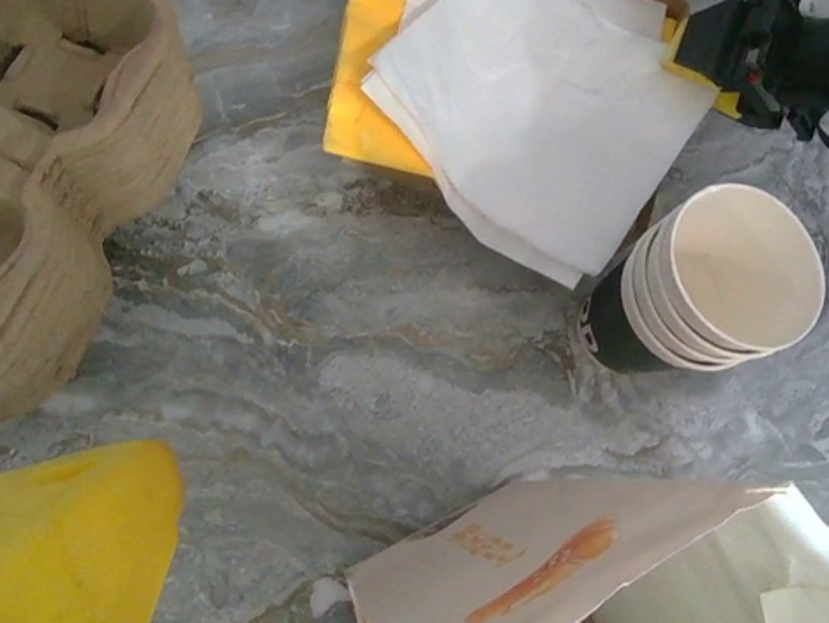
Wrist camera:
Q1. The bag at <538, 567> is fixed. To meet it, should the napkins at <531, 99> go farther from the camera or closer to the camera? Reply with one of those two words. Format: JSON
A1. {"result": "closer"}

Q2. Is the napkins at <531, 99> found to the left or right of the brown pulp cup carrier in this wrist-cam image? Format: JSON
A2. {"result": "right"}

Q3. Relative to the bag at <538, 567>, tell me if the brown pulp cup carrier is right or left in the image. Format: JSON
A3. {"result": "left"}

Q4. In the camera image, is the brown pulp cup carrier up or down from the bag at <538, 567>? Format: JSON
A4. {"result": "up"}

